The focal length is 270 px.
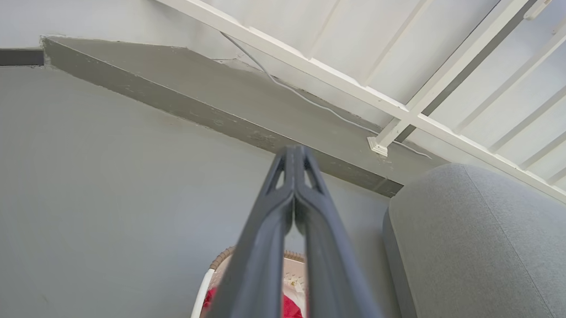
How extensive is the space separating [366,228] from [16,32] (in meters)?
0.969

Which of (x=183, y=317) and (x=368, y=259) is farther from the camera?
(x=368, y=259)

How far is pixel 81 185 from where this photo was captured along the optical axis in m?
0.496

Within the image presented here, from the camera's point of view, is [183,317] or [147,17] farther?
[147,17]

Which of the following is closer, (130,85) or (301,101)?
(130,85)

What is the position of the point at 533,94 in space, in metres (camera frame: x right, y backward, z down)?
(0.833, -0.849, -0.213)

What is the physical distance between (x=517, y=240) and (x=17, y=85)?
102.9cm

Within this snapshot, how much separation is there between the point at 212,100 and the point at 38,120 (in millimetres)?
374

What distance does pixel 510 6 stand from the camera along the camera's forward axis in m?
0.630

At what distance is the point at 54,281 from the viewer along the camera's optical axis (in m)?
0.393

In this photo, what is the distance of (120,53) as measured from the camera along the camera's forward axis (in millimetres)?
670

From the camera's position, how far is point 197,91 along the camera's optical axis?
712 millimetres

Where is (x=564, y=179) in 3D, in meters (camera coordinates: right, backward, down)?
(1.133, -1.037, 0.086)

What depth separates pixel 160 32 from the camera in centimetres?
74.8

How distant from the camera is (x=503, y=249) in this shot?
443mm

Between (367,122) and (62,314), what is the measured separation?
40.49 inches

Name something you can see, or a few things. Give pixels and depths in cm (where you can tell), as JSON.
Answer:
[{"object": "sofa", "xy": [482, 258], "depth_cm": 45.3}, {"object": "basket", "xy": [201, 303]}]

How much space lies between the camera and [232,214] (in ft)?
1.995
